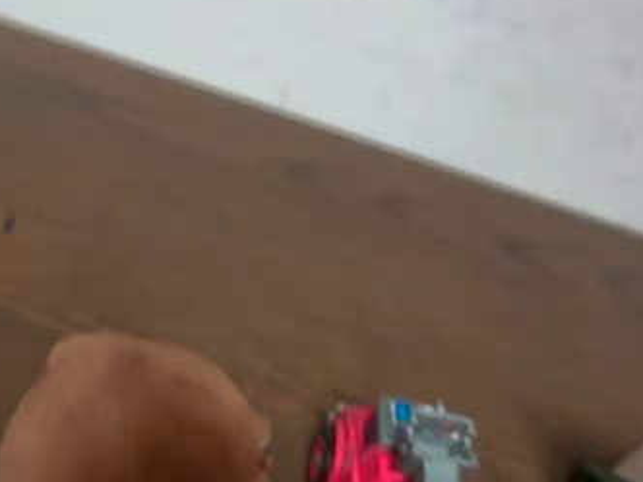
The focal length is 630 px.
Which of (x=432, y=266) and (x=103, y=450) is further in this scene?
(x=432, y=266)

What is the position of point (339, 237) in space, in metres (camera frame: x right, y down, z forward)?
(0.012, -0.003, 0.485)

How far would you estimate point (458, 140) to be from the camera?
0.611m

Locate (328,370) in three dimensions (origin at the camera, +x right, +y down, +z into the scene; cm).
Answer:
(0.3, 7.8, 37.6)

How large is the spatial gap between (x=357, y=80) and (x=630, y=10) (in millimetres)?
221

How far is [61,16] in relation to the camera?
1.931ft

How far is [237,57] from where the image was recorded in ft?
1.933

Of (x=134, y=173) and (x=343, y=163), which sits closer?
(x=134, y=173)

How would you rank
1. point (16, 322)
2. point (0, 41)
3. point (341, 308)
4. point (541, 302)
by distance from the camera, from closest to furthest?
point (16, 322), point (341, 308), point (541, 302), point (0, 41)

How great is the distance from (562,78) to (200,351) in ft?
1.320

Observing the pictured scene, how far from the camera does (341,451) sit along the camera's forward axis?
287mm

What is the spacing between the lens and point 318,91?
1.961 feet

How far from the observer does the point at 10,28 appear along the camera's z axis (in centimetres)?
58.6

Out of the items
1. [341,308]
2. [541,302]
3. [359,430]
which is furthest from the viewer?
[541,302]

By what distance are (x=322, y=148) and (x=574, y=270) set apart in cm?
24.0

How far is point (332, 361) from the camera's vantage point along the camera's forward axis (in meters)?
0.382

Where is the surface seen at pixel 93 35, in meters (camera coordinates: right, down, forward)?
(-0.220, -0.198, 0.595)

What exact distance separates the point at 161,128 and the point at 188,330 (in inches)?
8.91

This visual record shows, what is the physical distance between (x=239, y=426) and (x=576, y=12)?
463 millimetres

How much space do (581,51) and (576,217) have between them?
15.8cm

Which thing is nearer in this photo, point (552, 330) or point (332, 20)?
point (552, 330)

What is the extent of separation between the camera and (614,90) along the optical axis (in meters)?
0.571

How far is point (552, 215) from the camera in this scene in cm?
62.1
